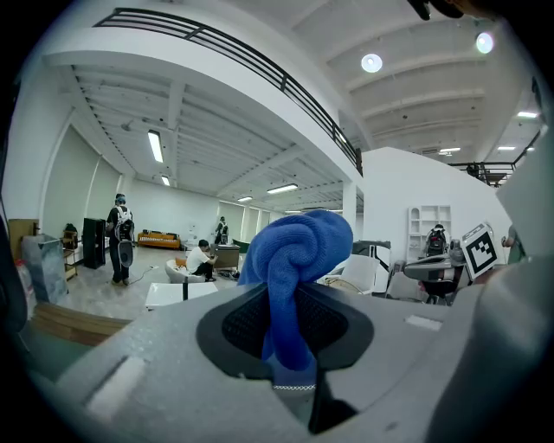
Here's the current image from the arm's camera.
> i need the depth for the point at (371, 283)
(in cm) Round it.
It's about 117cm away.
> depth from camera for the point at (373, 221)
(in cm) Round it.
Depth: 294cm.
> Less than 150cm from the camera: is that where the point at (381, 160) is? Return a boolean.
false
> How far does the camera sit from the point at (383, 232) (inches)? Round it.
106in from the camera.
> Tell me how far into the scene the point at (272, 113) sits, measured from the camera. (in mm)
Depth: 1215mm.
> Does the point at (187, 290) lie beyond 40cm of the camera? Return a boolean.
true
